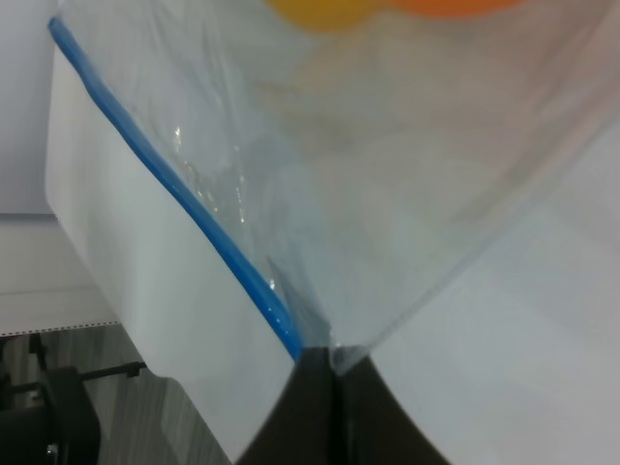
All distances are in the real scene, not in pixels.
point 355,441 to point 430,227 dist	0.15 meters
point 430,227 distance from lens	0.23 meters
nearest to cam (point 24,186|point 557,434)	point 557,434
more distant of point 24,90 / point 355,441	point 24,90
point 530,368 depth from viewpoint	0.19 meters
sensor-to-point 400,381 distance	0.24 meters
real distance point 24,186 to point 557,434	0.75 meters
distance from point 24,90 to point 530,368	0.68 meters
